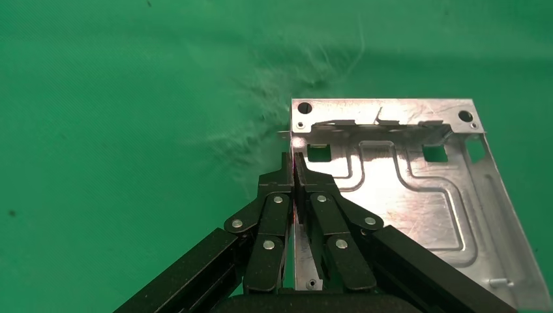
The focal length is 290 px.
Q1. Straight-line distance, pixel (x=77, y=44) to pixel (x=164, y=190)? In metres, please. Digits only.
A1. 0.119

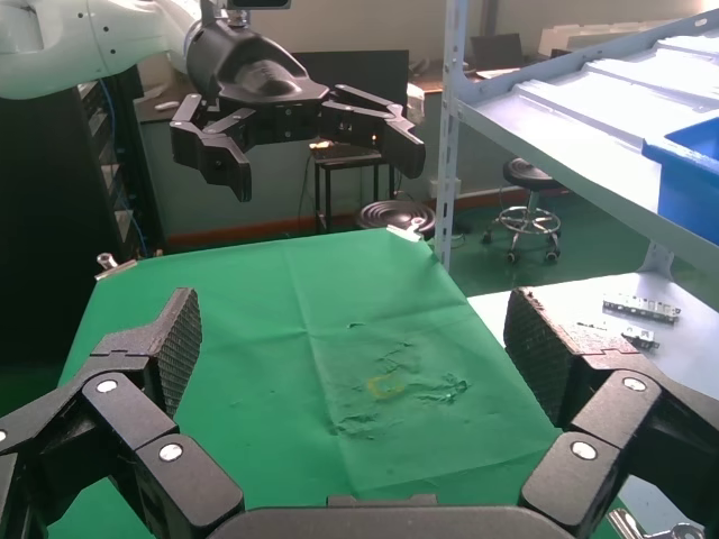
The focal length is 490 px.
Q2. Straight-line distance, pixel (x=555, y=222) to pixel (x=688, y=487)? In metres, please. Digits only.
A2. 2.528

